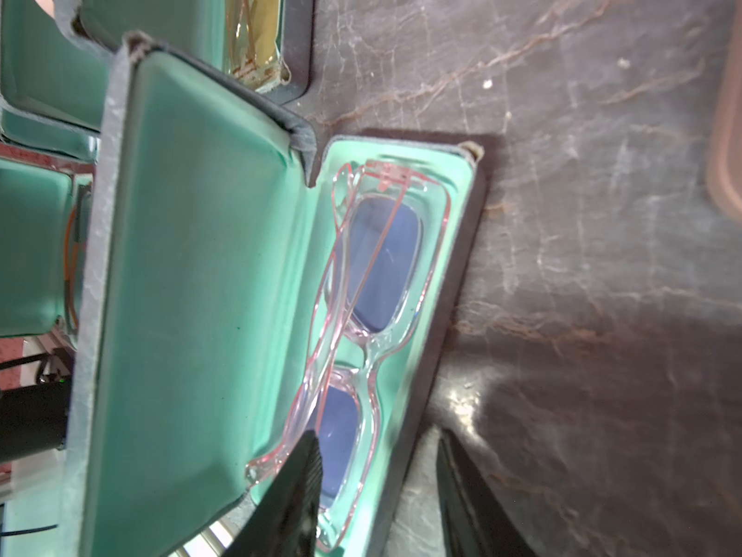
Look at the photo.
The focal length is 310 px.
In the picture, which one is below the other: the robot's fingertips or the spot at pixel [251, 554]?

the spot at pixel [251, 554]

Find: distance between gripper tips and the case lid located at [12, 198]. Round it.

42cm

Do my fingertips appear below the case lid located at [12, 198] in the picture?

yes

